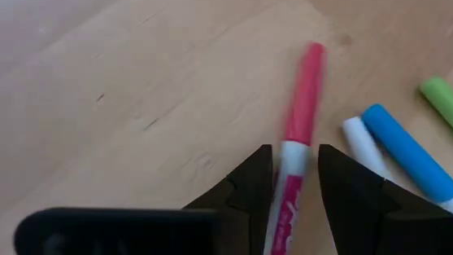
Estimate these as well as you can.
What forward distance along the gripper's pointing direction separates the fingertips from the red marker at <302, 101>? I'd say 1.0 cm.
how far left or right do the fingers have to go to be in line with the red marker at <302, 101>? Approximately 0.7 cm right.
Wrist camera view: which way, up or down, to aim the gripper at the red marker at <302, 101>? Shift up.
